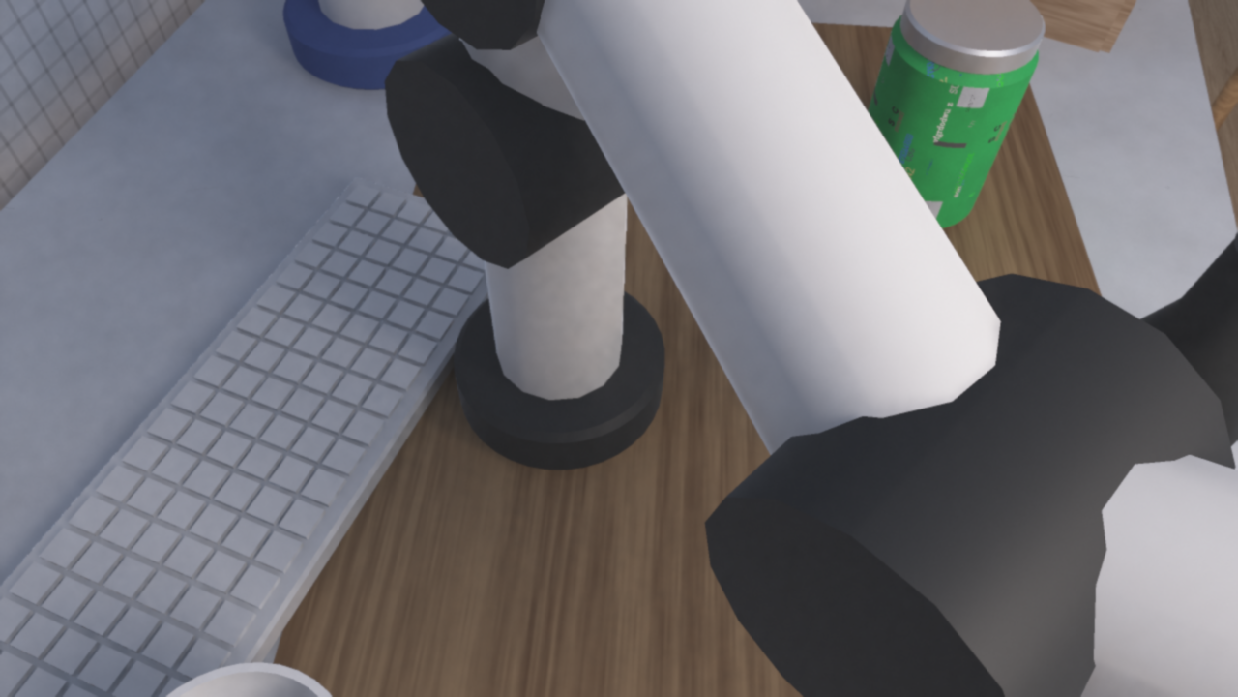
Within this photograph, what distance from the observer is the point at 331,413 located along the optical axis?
484 millimetres

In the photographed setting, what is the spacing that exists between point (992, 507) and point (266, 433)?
1.286 ft

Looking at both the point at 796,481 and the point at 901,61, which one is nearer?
the point at 796,481

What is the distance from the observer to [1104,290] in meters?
0.572

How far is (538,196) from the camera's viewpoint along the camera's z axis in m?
0.324

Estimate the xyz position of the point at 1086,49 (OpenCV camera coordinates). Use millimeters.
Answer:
(376, -240, 729)

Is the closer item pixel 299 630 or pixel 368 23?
pixel 299 630

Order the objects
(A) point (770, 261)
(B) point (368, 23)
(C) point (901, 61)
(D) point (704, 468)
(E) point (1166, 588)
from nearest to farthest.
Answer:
(E) point (1166, 588) → (A) point (770, 261) → (D) point (704, 468) → (C) point (901, 61) → (B) point (368, 23)

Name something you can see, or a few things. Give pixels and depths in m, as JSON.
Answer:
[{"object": "jar", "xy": [954, 93], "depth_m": 0.509}]

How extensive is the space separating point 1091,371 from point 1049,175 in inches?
19.30

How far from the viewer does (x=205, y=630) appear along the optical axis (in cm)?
41.2

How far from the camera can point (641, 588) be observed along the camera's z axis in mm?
446

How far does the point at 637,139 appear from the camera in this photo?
23.5 centimetres

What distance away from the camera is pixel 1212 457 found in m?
0.210

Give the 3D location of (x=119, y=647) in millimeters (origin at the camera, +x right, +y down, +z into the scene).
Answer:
(-226, 135, 409)

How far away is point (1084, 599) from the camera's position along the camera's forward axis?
0.184m

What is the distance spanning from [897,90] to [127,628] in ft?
1.616

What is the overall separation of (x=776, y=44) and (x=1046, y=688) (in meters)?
0.157
